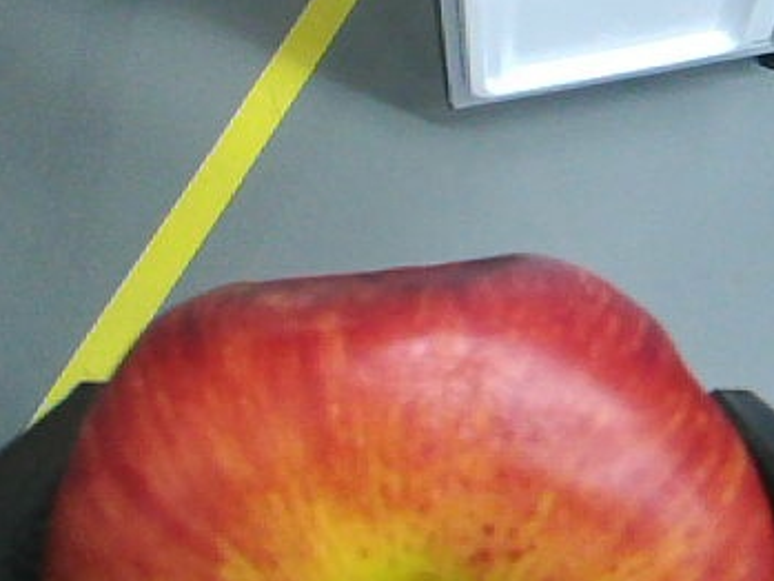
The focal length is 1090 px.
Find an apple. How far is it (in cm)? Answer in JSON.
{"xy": [411, 513], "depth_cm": 8.9}
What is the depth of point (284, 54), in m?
1.331
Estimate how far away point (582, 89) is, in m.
1.272
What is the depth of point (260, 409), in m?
0.090
